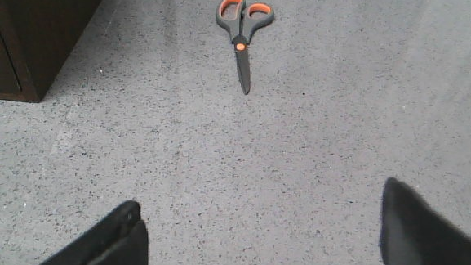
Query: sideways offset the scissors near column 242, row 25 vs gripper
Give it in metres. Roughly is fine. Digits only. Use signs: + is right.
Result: -0.03
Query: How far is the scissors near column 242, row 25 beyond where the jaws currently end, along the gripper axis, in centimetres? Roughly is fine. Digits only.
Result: 44
